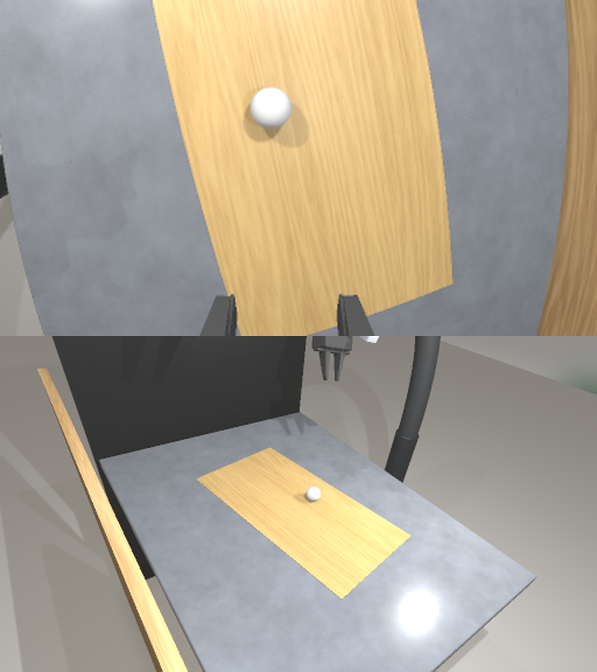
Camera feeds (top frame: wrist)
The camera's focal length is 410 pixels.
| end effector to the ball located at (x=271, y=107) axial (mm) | 285 |
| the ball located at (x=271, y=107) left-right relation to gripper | left |
